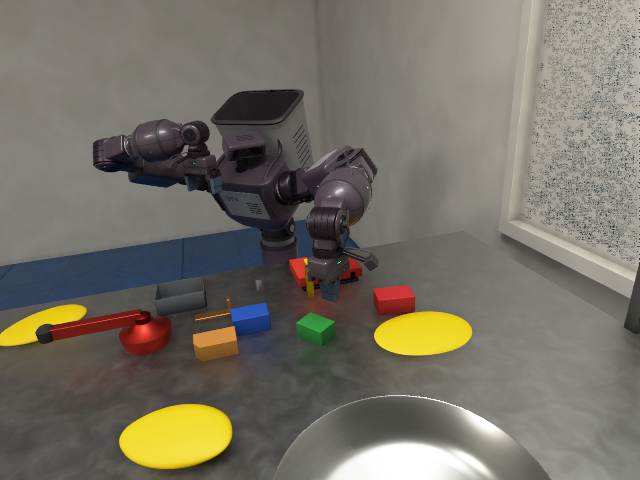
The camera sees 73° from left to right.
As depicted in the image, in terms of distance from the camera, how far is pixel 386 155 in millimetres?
2927

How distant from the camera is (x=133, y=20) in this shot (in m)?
3.528

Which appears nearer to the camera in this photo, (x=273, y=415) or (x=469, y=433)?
(x=469, y=433)

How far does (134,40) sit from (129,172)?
2.611 metres

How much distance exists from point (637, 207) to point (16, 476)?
161.2cm

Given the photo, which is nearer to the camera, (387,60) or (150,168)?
(150,168)

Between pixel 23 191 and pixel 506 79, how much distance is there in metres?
3.910

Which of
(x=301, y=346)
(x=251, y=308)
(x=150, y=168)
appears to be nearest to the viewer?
(x=301, y=346)

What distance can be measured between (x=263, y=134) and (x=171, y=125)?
356 millimetres

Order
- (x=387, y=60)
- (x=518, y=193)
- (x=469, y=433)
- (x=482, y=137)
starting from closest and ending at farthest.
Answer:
1. (x=469, y=433)
2. (x=518, y=193)
3. (x=482, y=137)
4. (x=387, y=60)

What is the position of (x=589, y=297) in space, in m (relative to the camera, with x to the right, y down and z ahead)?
(0.928, 0.198, 1.478)

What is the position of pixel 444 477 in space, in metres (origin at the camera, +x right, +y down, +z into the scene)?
(0.185, 0.354, 0.639)

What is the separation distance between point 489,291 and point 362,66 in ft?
7.770

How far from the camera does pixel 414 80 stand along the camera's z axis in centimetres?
239.8

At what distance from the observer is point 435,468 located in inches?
25.65

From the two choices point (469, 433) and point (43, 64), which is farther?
point (43, 64)

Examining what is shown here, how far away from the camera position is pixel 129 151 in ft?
4.435

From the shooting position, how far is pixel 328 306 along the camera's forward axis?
115.0 cm

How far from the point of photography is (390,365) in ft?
2.995

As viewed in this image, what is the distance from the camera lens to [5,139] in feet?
11.729

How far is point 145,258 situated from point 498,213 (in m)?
3.090

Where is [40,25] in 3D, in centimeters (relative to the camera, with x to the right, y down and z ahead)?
(-219.5, -168.5, 337.3)

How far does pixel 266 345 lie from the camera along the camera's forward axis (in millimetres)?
1006
